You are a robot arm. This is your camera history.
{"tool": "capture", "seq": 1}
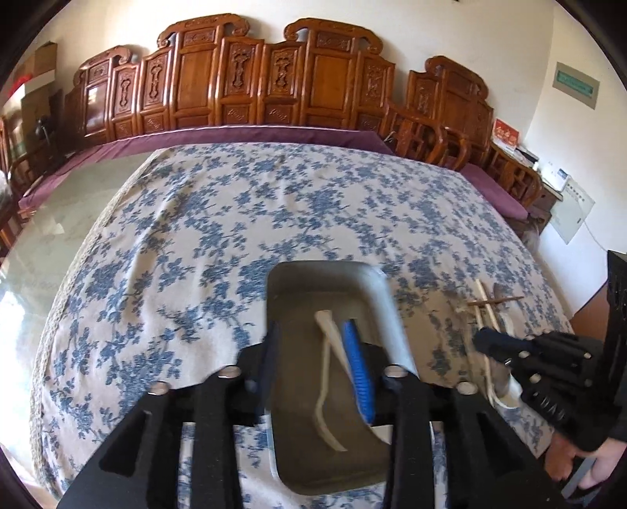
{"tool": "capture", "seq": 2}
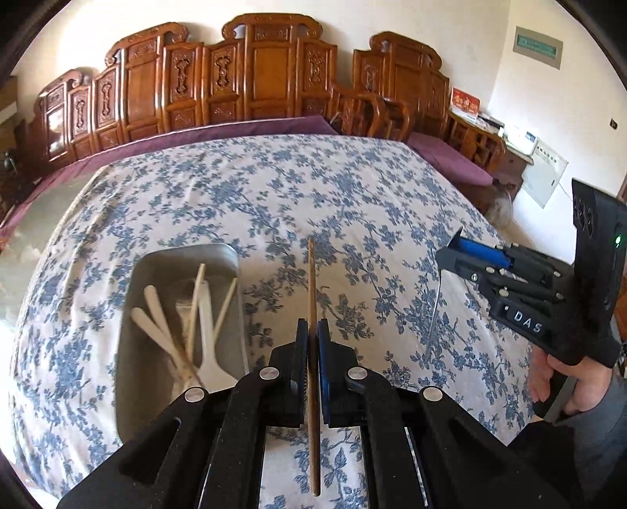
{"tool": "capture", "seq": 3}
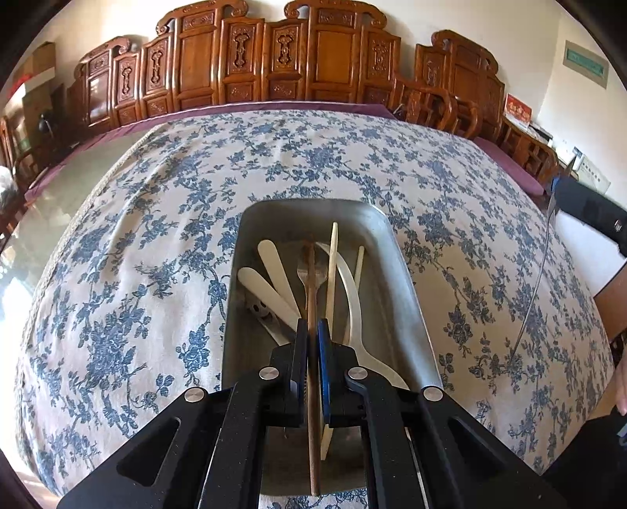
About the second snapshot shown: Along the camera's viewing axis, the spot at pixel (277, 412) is 2.6 inches out.
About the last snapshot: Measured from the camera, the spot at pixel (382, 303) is 8.2 inches away.
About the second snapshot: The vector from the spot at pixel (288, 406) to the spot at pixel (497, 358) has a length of 12.6 inches.
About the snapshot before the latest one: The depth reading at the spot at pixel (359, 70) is 39.8 inches.
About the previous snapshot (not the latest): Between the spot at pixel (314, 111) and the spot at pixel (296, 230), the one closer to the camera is the spot at pixel (296, 230).
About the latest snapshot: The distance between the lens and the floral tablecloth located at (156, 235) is 9.4 inches.
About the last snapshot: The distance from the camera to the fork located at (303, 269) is 8.1 inches.
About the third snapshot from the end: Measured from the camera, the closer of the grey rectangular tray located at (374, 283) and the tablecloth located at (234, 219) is the grey rectangular tray.
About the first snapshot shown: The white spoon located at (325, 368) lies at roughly 8.9 inches from the camera.
